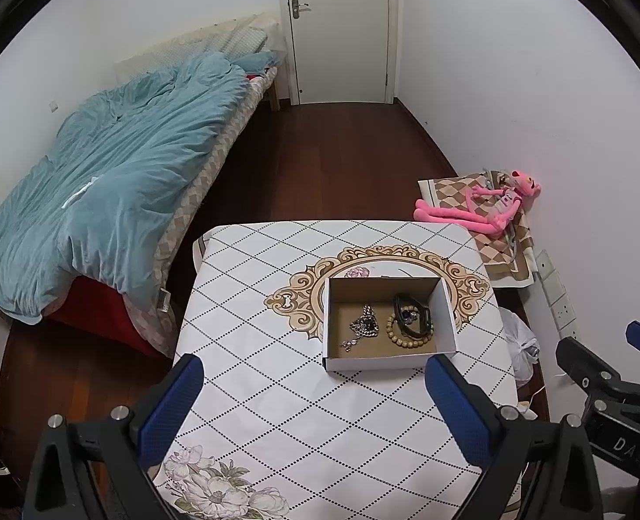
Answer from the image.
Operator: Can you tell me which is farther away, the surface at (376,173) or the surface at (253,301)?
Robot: surface at (376,173)
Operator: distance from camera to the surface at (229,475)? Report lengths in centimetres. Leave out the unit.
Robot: 26.8
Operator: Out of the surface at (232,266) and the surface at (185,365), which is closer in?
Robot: surface at (185,365)
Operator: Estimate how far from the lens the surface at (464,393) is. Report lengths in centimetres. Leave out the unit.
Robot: 7.7
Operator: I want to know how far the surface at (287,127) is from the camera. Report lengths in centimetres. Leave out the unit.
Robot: 185.3
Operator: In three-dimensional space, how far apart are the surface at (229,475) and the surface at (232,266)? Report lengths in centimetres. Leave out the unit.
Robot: 36.8
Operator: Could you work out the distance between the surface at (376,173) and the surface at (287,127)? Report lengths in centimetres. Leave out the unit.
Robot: 87.5
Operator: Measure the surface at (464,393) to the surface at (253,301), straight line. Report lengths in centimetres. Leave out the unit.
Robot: 40.7
